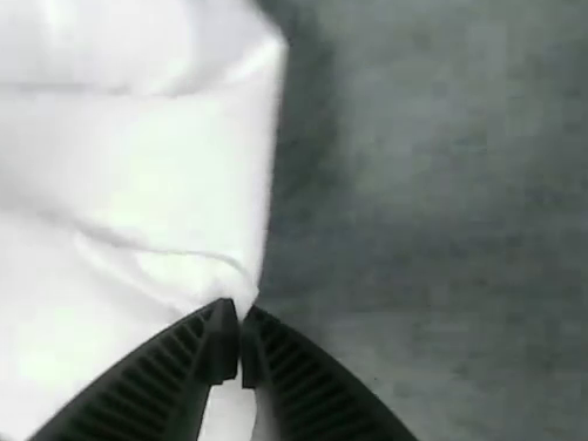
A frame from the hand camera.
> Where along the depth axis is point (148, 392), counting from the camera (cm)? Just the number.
9.6
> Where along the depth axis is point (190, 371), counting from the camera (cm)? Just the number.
10.5
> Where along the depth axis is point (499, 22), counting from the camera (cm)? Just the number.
15.5
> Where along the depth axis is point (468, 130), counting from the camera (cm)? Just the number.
16.2
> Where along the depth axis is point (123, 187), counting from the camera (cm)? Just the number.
15.4
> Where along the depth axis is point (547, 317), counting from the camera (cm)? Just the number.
17.7
